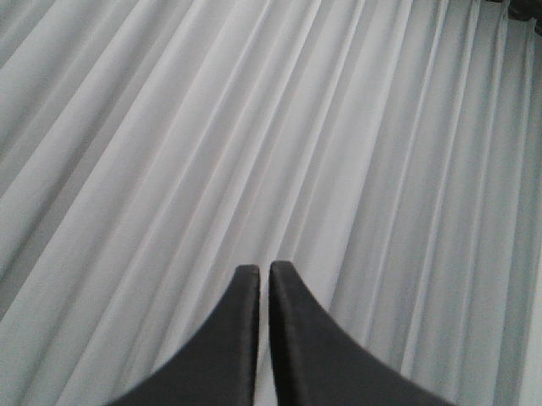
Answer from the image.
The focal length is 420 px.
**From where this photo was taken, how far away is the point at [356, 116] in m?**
About 1.25 metres.

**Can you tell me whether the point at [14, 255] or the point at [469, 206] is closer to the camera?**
The point at [14, 255].

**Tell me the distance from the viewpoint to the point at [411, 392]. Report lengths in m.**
About 0.06 metres.

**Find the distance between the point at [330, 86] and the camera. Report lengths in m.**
About 1.22 metres.

